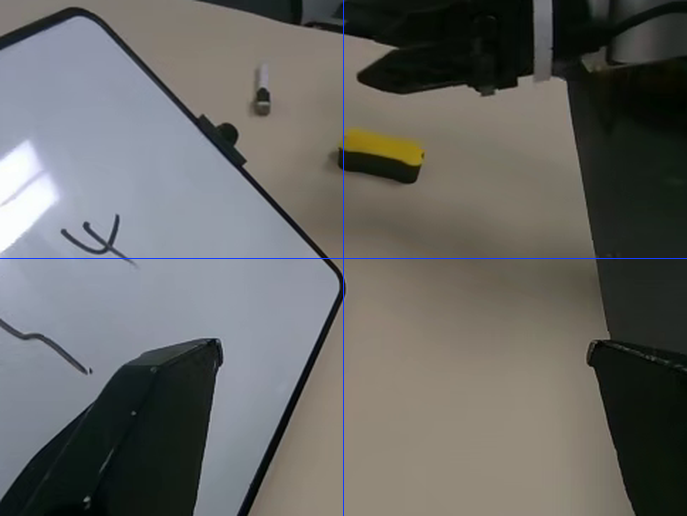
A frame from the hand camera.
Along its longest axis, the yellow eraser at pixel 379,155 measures 6.6cm.
